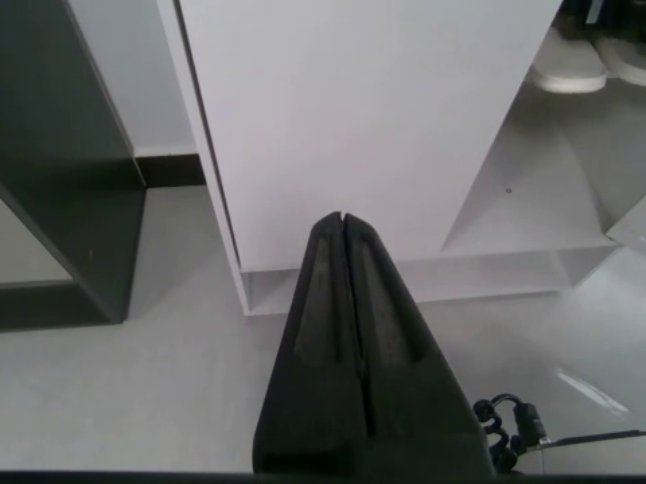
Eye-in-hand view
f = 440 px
Identify whichever of point (155, 39) and the slippers @ (578, 67) lies farther from the camera.
A. point (155, 39)
B. the slippers @ (578, 67)
A. point (155, 39)

Identify whichever of point (590, 172) and point (2, 278) lies farther from the camera.
A. point (590, 172)
B. point (2, 278)
A. point (590, 172)

Identify whichever of point (35, 162) and point (72, 391) lies farther from the camera.
A. point (35, 162)
B. point (72, 391)
B. point (72, 391)

Identify whichever of point (275, 190) and point (504, 334) lies farther from the camera.
A. point (504, 334)
B. point (275, 190)
A. point (504, 334)

